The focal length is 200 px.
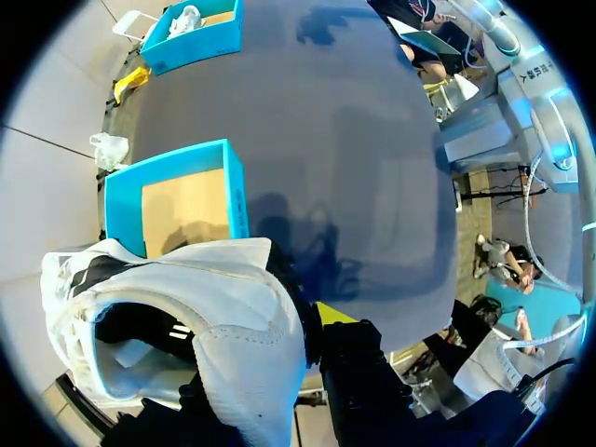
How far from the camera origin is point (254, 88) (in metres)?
0.424

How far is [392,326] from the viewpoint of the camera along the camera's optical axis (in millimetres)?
482

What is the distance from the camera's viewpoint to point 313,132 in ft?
1.453

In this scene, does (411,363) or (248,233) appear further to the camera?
(411,363)

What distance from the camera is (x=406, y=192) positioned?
1.549 ft

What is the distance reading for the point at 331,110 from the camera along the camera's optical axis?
44.6cm

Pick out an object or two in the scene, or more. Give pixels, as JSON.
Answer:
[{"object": "shoebox", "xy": [237, 191]}, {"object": "shoe", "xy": [215, 318]}]

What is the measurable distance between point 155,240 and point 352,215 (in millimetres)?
493

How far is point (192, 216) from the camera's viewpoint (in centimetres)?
41.4

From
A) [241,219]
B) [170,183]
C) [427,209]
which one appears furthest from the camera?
[427,209]

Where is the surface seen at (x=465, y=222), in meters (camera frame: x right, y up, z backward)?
(1.611, 0.055, -1.368)

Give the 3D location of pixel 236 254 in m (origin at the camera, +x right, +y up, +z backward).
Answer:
(-0.035, -0.016, -0.110)

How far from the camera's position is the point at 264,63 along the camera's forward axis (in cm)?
42.3

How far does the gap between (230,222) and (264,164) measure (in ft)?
0.653

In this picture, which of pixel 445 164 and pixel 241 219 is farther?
pixel 445 164

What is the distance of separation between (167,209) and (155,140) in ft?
0.688

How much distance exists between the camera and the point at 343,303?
18.19 inches

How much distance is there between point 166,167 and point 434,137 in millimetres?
758
